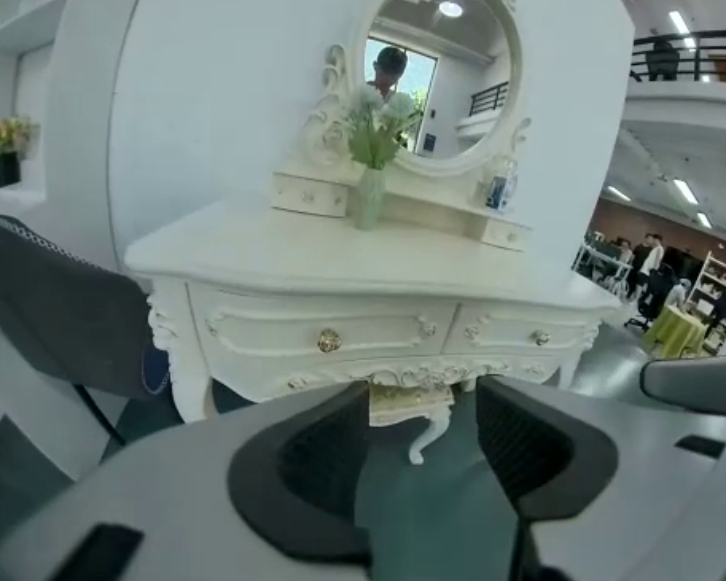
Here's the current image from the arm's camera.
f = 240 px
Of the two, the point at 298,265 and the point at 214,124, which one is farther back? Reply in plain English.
The point at 214,124 is further away.
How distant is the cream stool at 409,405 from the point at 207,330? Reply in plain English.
That's roughly 0.45 m.
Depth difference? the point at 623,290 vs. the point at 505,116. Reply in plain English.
The point at 623,290 sits 2.59 m further back.
